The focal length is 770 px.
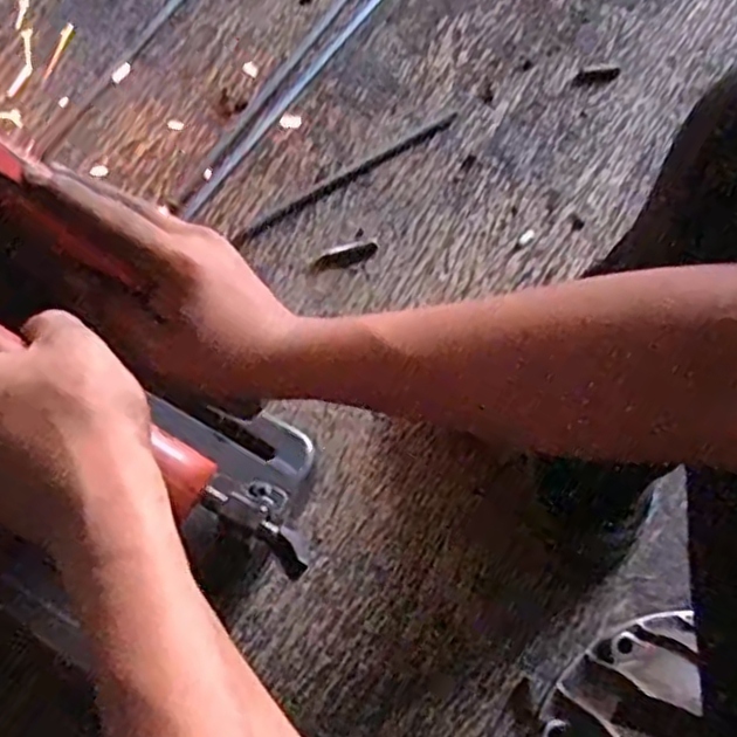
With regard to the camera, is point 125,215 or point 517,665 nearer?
point 125,215

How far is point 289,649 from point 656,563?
0.34 metres

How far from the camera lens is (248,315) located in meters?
0.39

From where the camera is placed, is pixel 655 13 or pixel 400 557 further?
pixel 655 13

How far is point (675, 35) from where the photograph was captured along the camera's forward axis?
35.78 inches

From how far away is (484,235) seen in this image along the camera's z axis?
82.4 cm

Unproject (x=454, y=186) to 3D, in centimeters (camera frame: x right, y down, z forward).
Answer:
(9.3, -19.8, 83.6)

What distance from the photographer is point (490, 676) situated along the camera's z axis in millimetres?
679

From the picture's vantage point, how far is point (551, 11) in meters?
0.91

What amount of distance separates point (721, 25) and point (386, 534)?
719 millimetres

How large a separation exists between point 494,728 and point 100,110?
743mm

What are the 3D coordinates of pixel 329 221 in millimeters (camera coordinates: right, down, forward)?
(-42, -156, 816)

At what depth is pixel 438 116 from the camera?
858mm

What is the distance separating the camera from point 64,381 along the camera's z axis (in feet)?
0.97

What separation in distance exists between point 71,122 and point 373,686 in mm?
664

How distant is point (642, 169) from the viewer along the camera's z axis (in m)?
0.86

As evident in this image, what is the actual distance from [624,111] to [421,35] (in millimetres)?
248

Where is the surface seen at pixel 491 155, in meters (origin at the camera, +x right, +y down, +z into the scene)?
(0.136, -0.235, 0.848)

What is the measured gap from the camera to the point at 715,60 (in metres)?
0.90

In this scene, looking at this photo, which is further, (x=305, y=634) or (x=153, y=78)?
(x=153, y=78)

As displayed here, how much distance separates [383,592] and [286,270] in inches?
13.13

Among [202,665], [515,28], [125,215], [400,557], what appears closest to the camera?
[202,665]

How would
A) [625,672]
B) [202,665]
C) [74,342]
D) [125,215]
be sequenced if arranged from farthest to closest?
[625,672] > [125,215] > [74,342] > [202,665]
